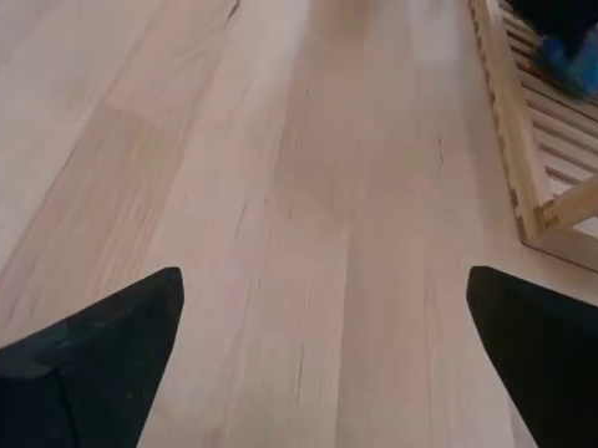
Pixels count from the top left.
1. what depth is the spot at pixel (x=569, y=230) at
Around 0.251 m
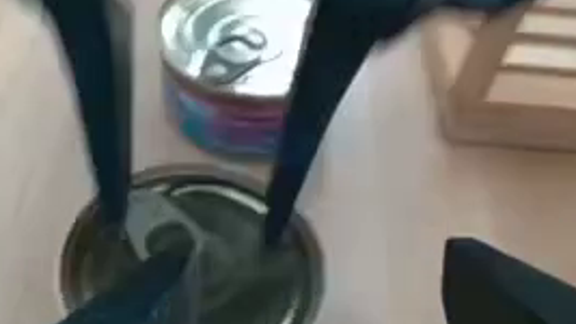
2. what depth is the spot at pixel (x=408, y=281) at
Around 0.275 m
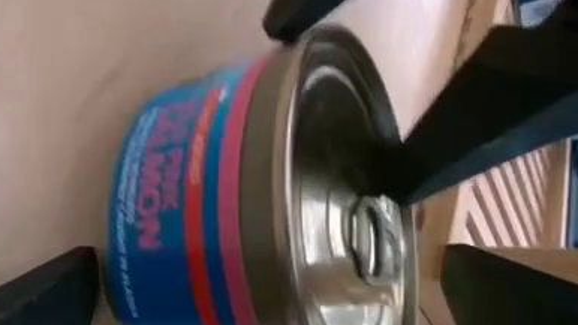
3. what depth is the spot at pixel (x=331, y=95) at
Around 0.111 m
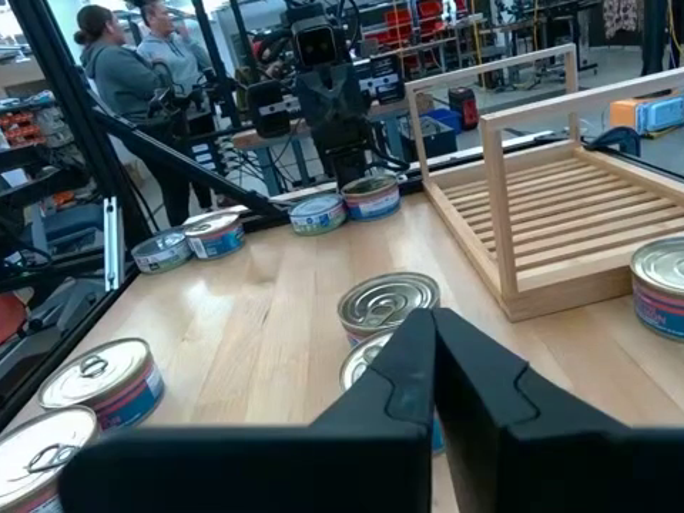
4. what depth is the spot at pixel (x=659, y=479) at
Around 0.033 m
